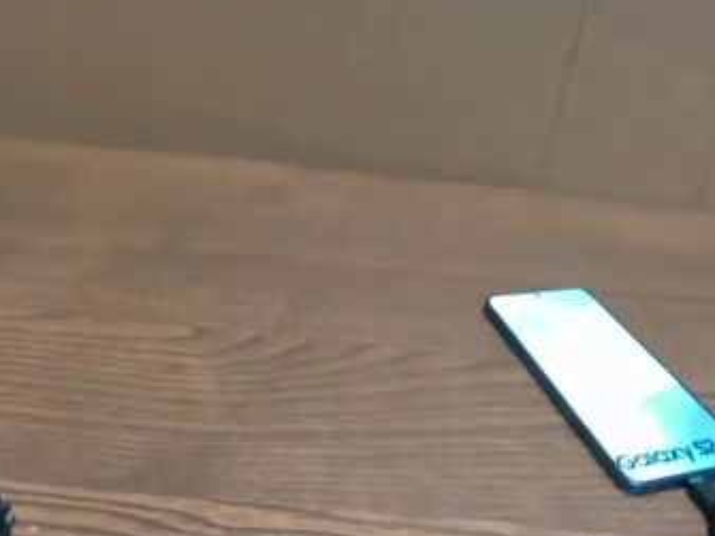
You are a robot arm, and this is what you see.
For alignment with the phone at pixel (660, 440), would you move the gripper left or right?
A. left
B. right
B
How far must you still advance to be level with the phone?
A. 47 millimeters
B. 406 millimeters
C. 198 millimeters
D. 97 millimeters
C
